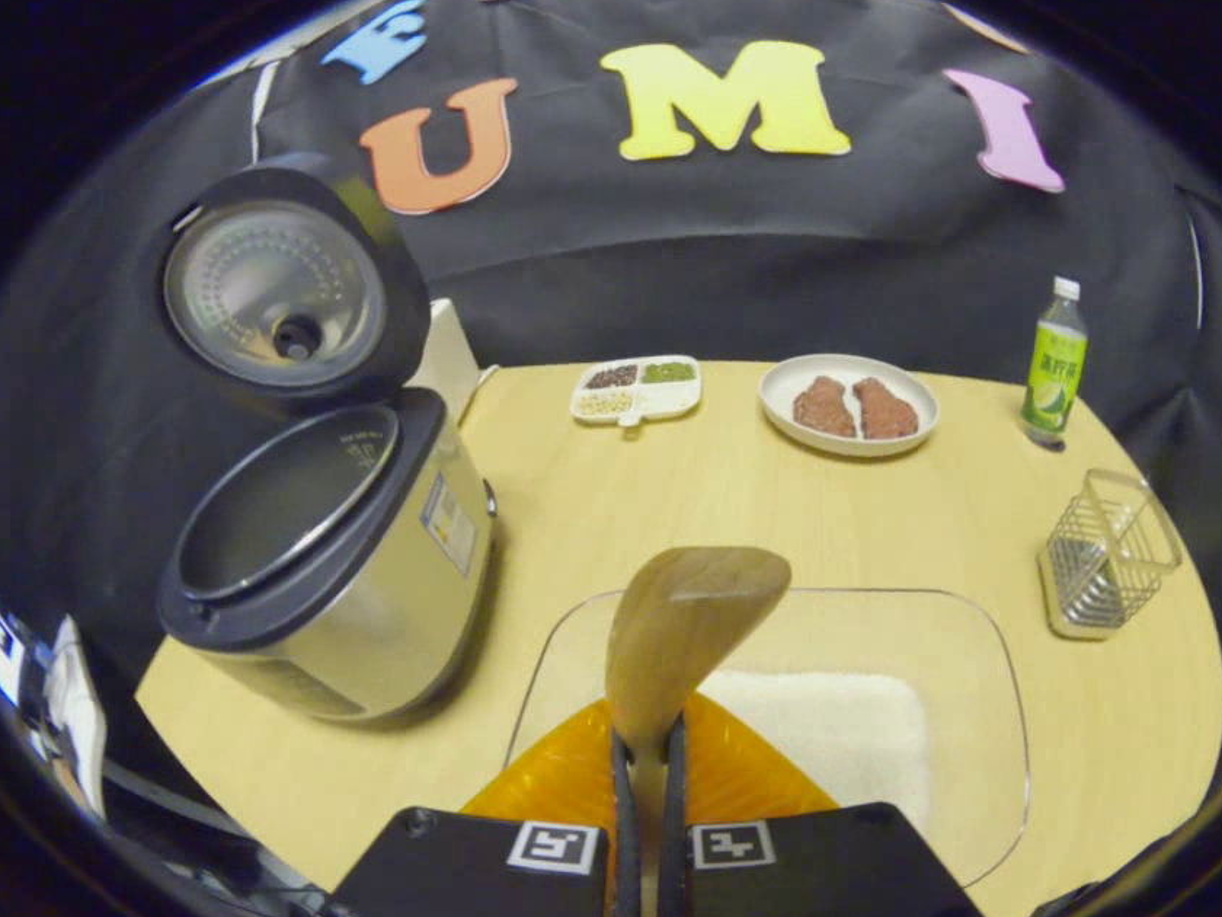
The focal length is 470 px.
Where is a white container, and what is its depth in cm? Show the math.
Position in the image: (629, 403)
Endpoints: (571, 399), (701, 385)
Size in pixels = √((701 − 571)² + (399 − 385)²) = 131 px
True size ≈ 16.2 cm
Depth = focal length × true size / size in pixels = 470 × 16.2 / 131 = 58.1 cm
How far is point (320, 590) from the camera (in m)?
0.170
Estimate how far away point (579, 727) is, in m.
0.119
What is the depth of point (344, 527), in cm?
19.3
